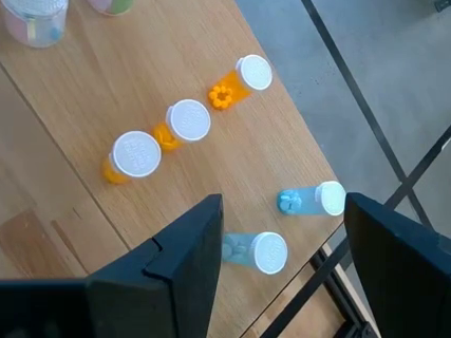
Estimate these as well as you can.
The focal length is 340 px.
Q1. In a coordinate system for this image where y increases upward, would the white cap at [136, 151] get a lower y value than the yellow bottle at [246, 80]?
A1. Yes

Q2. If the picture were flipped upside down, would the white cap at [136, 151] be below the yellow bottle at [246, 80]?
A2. No

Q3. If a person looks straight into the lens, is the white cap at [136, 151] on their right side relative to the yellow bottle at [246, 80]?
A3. Yes

